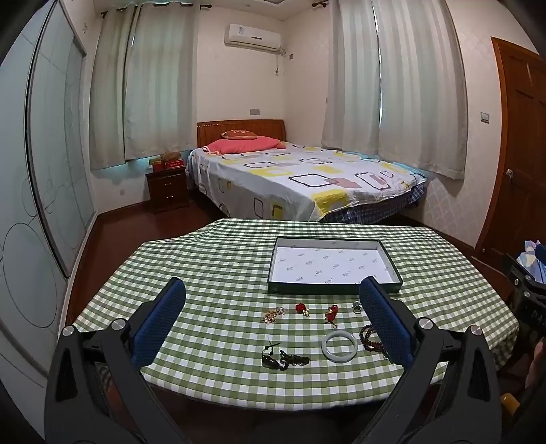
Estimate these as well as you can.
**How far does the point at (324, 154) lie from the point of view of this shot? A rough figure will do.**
2.0 meters

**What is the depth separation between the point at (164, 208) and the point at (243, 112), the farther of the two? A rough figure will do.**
0.5 meters

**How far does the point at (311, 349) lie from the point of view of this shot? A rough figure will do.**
0.3 meters

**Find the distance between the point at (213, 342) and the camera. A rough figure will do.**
0.3 meters

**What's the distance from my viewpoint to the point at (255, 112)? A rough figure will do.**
2.8 meters

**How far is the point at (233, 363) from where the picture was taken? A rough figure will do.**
0.3 meters

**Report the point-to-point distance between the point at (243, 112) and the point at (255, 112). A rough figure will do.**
0.2 meters

